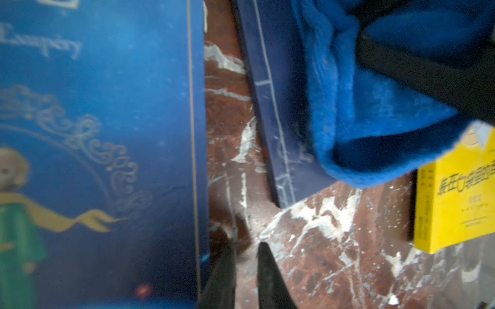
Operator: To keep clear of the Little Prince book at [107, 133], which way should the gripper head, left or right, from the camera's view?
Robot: Right
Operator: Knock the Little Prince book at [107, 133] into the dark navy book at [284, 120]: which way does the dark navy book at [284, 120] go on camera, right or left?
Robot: Right
